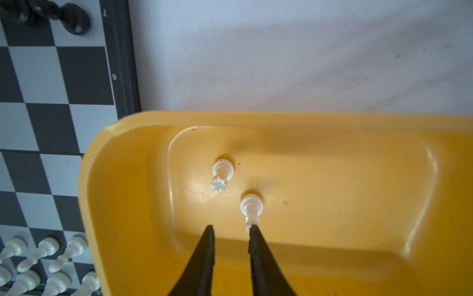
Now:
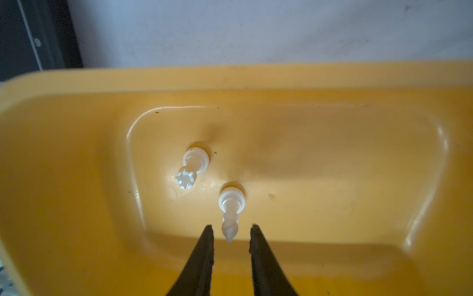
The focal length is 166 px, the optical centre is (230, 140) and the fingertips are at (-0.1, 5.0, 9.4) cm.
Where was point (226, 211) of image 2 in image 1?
[247, 214]
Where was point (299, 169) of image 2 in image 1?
[310, 180]
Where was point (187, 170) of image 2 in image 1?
[221, 178]
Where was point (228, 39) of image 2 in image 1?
[255, 74]
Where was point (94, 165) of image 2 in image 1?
[144, 171]
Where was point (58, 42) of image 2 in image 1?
[130, 77]
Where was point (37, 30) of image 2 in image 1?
[115, 69]
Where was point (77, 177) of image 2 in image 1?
[134, 180]
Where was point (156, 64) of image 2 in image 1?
[196, 92]
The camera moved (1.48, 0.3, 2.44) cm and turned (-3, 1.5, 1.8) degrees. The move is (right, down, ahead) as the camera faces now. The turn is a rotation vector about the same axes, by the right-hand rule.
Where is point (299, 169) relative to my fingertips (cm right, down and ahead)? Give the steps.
In image 1: (310, 180)
Lens distortion: small
With the camera's turn undone = (310, 180) rotated by (3, -1.5, -1.8) degrees = (305, 168)
Parallax in x = 305 - 299 = 6 px, too small to triangulate
Depth ~ 11.6 cm
Right of the camera = (x - centre x) * depth / focal length = (299 - 230) * 11.6 / 166 = 4.8 cm
Down from the camera = (y - centre y) * depth / focal length = (169 - 140) * 11.6 / 166 = 2.0 cm
From the fingertips = (right, down, depth) - fingertips = (4.8, 2.0, 11.6) - (-0.1, 5.0, 9.4) = (4.9, -3.0, 2.2) cm
Between the fingers? no
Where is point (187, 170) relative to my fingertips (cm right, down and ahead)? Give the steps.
In image 1: (221, 178)
Lens distortion: small
With the camera's turn undone = (221, 178) rotated by (3, -1.5, -1.8) degrees = (218, 169)
Parallax in x = 218 - 187 = 31 px
Pixels from centre = 218 - 230 = -12 px
Depth = (focal length * move right - pixels from centre * move ahead) / parallax = (166 * 1.48 - (-12) * 2.44) / 31 = (245.68 - (-29.28)) / 31 = 274.96 / 31 = 8.9 cm
Right of the camera = (x - centre x) * depth / focal length = (187 - 230) * 8.9 / 166 = -2.3 cm
Down from the camera = (y - centre y) * depth / focal length = (170 - 140) * 8.9 / 166 = 1.6 cm
From the fingertips = (right, down, depth) - fingertips = (-2.3, 1.6, 8.9) - (-0.1, 5.0, 9.4) = (-2.2, -3.4, -0.5) cm
Between the fingers? no
